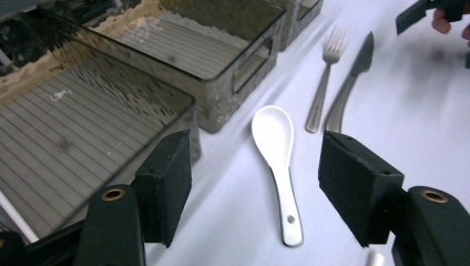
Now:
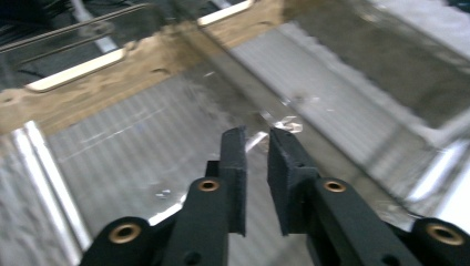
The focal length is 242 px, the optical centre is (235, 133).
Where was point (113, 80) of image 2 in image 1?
[12, 81]
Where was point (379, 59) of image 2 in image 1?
[222, 12]
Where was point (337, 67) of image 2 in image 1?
[203, 30]
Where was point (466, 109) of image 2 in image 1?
[288, 28]
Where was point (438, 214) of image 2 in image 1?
[283, 103]
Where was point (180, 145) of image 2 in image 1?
[77, 112]
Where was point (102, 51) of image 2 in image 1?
out of view
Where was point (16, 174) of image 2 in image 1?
out of view
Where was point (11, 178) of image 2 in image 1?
out of view
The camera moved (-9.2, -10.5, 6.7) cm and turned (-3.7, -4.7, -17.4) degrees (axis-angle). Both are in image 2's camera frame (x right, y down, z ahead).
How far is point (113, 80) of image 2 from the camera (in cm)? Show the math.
Match in image 1: (12, 81)
Lens distortion: small
Without the rotation = (12, 81) rotated by (3.7, 4.7, 17.4) degrees = (67, 9)
Parallax in y = 9 - 80 = -71 px
Pixels from centre = 9 - 133 = -124 px
Depth = (focal length * move down - pixels from centre * move ahead) / parallax = (242 * (-10.5) - (-124) * 6.7) / (-71) = (-2541 - (-830.8)) / (-71) = -1710.2 / (-71) = 24.1 cm
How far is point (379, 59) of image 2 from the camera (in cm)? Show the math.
Match in image 1: (222, 12)
Lens distortion: small
Without the rotation = (222, 12) rotated by (3.7, 4.7, 17.4) degrees = (282, -4)
Parallax in x = 282 - 379 = -97 px
Pixels from centre = 282 - 235 = 47 px
Depth = (focal length * move right - pixels from centre * move ahead) / parallax = (242 * (-9.2) - 47 * 6.7) / (-97) = (-2226.4 - 314.9) / (-97) = -2541.3 / (-97) = 26.2 cm
